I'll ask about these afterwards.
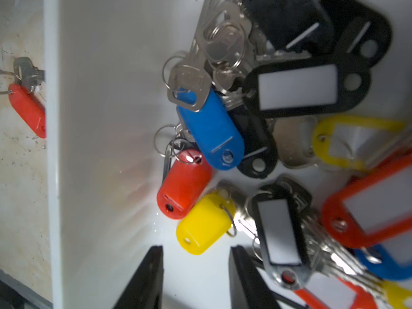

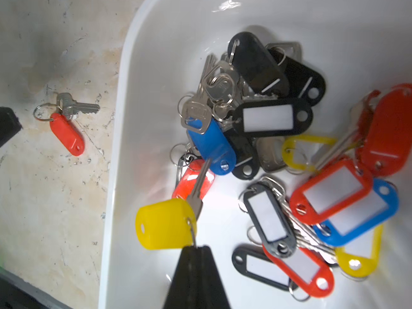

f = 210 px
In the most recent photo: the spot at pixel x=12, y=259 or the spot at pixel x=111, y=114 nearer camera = spot at pixel x=111, y=114
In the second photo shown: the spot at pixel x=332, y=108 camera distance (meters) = 0.139
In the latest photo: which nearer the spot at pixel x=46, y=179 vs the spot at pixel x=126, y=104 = spot at pixel x=126, y=104
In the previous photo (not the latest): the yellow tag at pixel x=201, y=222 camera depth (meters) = 0.124
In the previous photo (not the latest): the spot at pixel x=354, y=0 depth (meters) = 0.081
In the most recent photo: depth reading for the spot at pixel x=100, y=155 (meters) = 0.195
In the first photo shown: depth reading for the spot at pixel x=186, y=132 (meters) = 0.117
